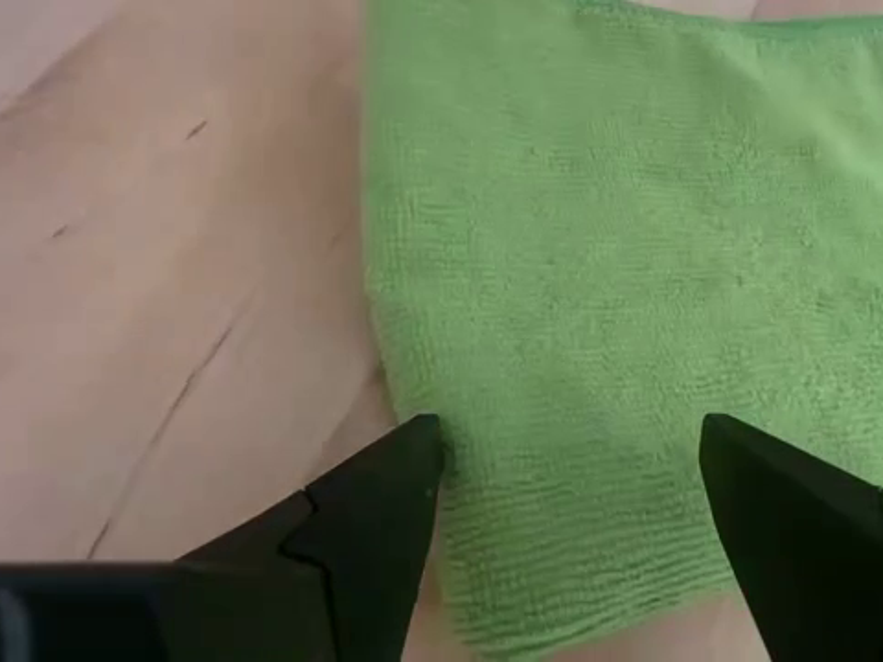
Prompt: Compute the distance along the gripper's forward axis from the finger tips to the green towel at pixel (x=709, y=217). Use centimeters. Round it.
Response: 6 cm

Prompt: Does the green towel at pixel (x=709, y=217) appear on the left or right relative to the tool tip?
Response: Right

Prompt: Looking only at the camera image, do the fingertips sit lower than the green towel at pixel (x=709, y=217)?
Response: Yes

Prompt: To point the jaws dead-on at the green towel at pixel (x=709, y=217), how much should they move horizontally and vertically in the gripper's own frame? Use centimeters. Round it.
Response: Right by 4 cm, up by 3 cm

